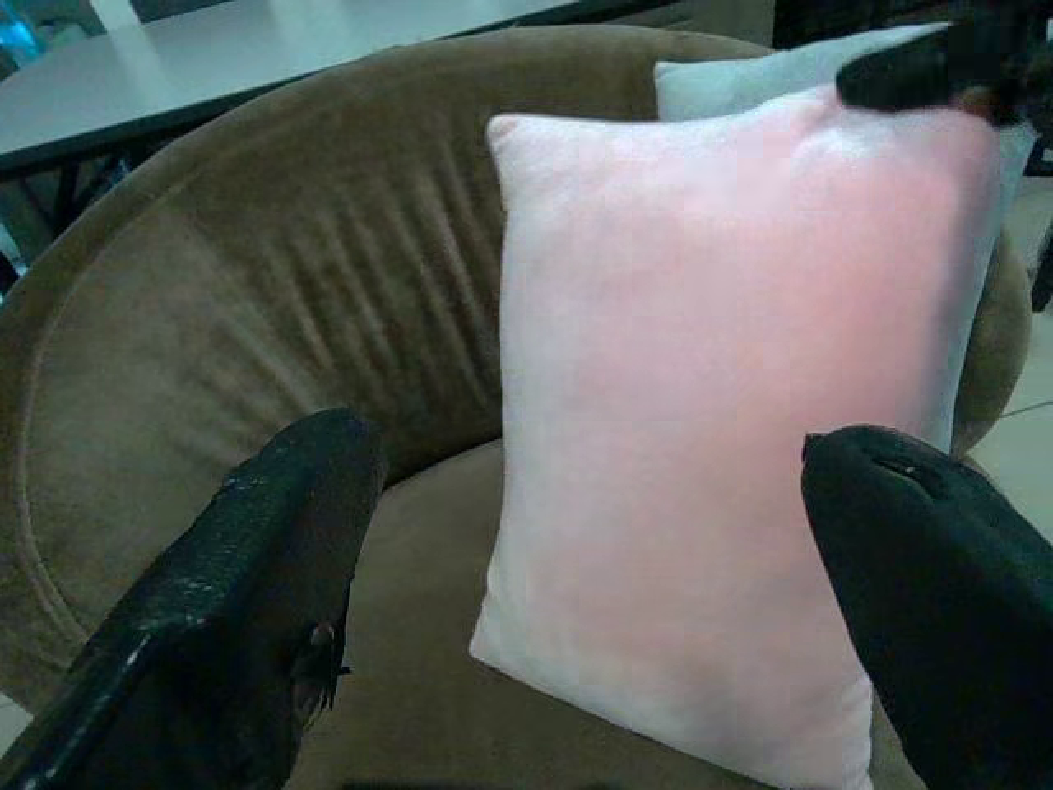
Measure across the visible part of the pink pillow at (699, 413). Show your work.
Actual span: about 37.1 cm
Edges: (640, 732), (756, 108)
Span in pixels = sqrt((756 - 640)^2 + (732 - 108)^2) = 635 px
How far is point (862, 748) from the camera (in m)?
0.373
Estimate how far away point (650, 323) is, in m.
0.331
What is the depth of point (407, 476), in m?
0.747
